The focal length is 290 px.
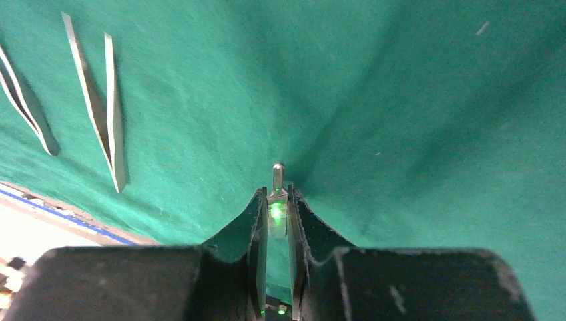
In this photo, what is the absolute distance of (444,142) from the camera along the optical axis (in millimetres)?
107

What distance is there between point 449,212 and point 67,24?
18.6 cm

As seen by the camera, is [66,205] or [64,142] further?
[66,205]

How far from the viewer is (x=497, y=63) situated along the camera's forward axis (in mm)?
82

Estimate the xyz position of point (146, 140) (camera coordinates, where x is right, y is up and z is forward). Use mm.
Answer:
(-77, 12, 163)

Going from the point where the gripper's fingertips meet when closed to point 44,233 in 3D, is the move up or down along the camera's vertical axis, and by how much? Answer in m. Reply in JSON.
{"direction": "down", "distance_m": 0.085}

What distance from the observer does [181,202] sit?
0.21 m

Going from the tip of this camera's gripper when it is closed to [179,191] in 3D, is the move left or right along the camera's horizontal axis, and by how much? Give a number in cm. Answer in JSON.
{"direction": "left", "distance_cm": 6.9}

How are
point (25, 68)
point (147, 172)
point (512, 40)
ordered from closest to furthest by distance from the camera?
point (512, 40), point (25, 68), point (147, 172)

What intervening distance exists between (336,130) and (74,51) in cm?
11.9

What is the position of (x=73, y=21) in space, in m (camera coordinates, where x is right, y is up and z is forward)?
(-0.085, 0.057, 0.117)

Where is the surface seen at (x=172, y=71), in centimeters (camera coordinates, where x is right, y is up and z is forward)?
(-4.6, 3.8, 12.1)

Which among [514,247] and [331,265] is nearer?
[331,265]

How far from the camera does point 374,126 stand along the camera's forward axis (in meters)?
0.11

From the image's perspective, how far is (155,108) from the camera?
141 millimetres

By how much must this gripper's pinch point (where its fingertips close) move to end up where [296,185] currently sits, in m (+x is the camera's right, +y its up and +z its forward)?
(0.010, 0.004, 0.005)

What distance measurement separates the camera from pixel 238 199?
0.18 metres

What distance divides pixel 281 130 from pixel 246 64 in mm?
32

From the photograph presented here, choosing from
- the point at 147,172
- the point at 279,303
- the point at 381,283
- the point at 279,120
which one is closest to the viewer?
the point at 381,283

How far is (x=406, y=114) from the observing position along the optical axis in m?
0.10

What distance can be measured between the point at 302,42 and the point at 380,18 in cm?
2.5

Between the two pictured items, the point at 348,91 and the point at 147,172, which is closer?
the point at 348,91

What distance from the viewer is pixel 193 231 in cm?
24.3

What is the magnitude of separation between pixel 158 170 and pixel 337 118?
0.12 m

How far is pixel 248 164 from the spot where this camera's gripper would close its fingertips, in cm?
2.2

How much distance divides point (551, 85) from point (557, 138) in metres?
0.02

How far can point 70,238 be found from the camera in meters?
0.38
